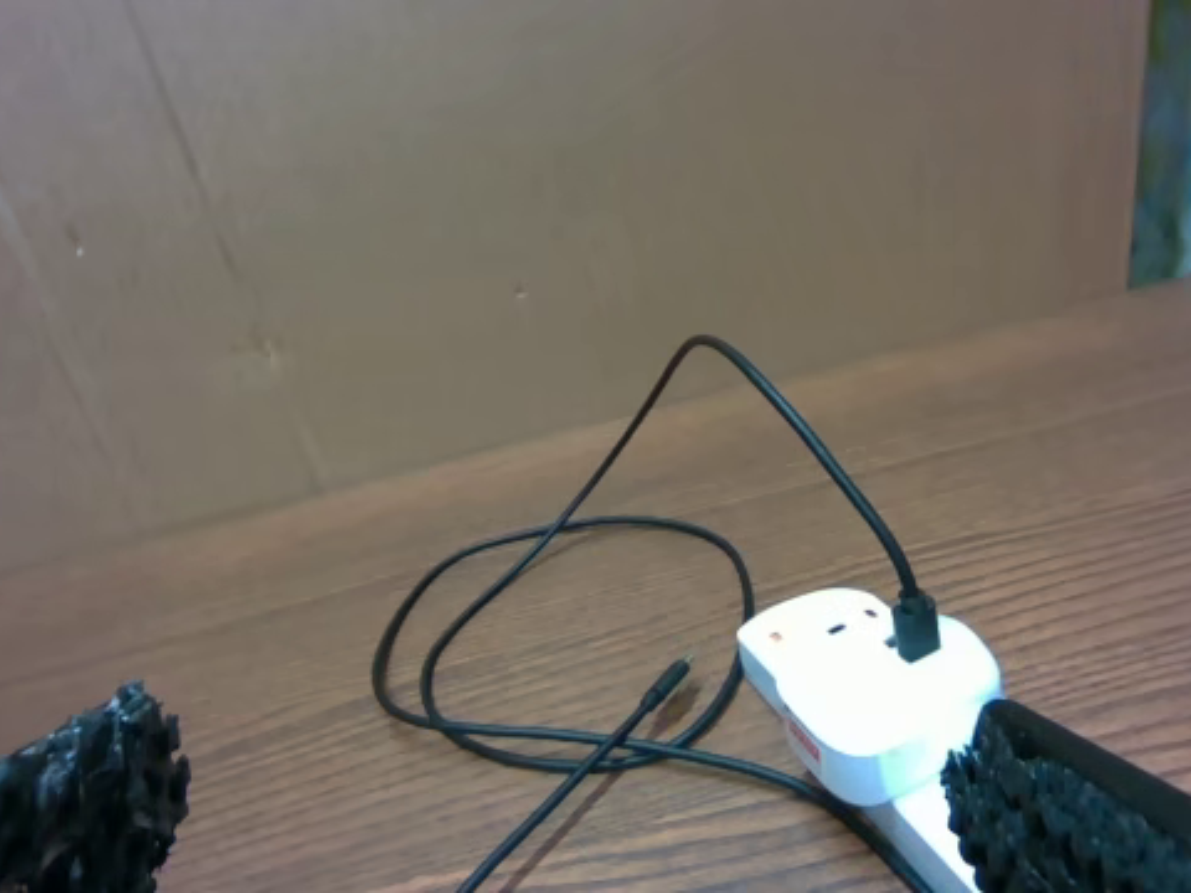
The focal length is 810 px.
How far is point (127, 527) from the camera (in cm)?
64.5
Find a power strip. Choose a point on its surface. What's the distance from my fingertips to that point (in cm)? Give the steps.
Where the fingertips would meet: pixel (580, 738), depth ≈ 9.5 cm
Power strip: pixel (877, 710), depth ≈ 25.4 cm
Forward = object depth − fingertip depth = 25.4 − 9.5 = 15.9 cm
Right of the fingertips ≈ 9.4 cm
Down from the fingertips ≈ 5.0 cm
Total distance = √(forward² + right² + down²) = √(15.9² + 9.4² + 5.0²) = 19.1 cm
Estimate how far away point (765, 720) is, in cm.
33.2
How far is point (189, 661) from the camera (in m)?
0.468
